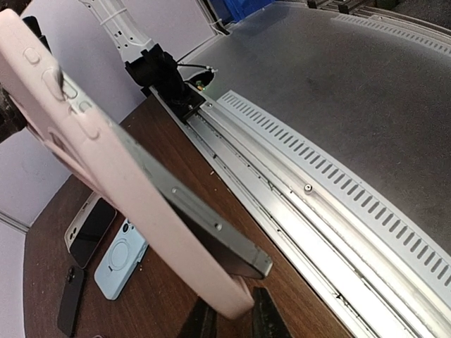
<question>Should the hand be moved left or right to match up with the pale pink phone case at (120, 176)?</question>
<answer>left</answer>
<question>Tell me the up/down offset of the pale pink phone case at (120, 176) relative to the end effector's line of sight in the wrist image. In millimetres, please.</question>
<answer>up 63 millimeters</answer>
